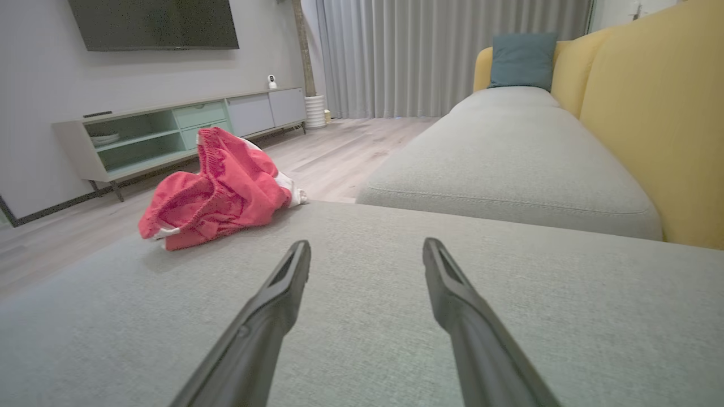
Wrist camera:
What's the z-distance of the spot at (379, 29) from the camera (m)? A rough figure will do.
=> 3.3
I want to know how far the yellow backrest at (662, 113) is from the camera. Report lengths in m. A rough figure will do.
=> 0.5
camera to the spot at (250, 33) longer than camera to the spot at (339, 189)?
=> yes
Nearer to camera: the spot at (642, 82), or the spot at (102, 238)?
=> spot at (642, 82)
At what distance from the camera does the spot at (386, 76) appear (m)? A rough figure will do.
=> 3.5
